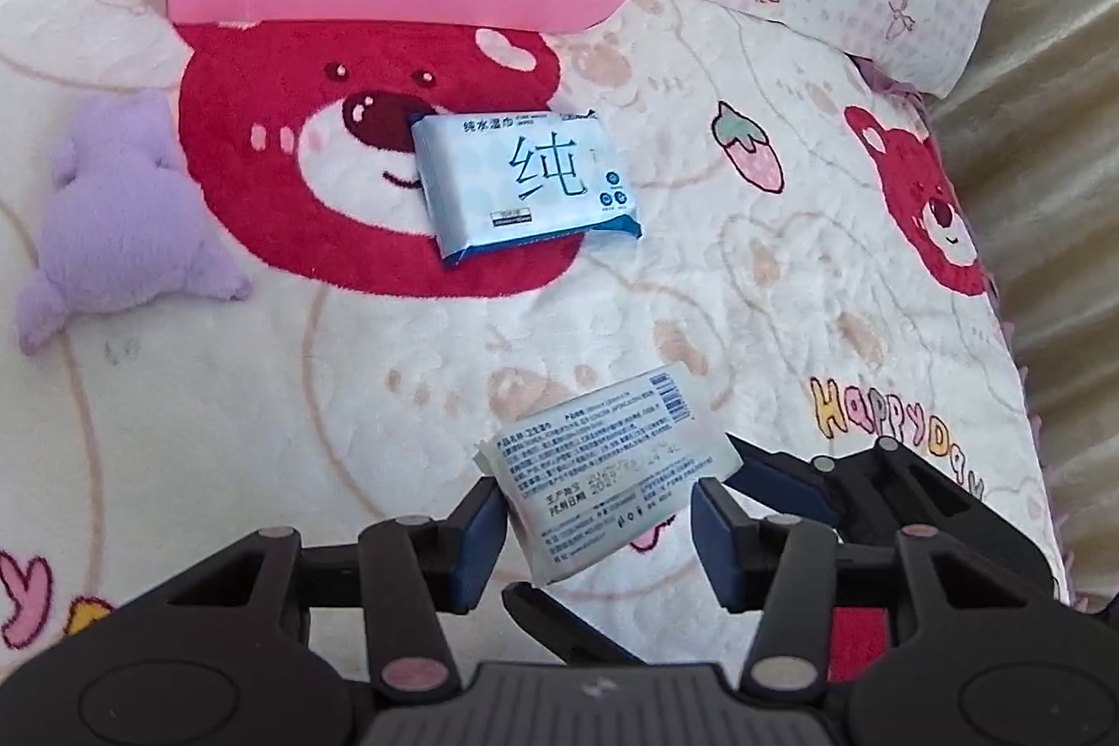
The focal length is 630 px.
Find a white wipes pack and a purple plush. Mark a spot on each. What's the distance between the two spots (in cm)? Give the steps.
White wipes pack: at (598, 474), depth ≈ 15.4 cm
Purple plush: at (117, 221), depth ≈ 18.9 cm
Gap in the image plane ≈ 20.3 cm
Depth gap = 18.9 - 15.4 = 3.5 cm
Total distance = √(gap in the image plane² + depth gap²) = √(20.3² + 3.5²) = 20.6 cm
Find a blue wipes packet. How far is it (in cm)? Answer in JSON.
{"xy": [523, 184], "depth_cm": 32.0}
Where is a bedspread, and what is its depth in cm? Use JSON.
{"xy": [336, 415], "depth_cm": 24.6}
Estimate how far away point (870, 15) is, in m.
0.590
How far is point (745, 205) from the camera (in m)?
0.437
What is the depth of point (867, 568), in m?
0.091
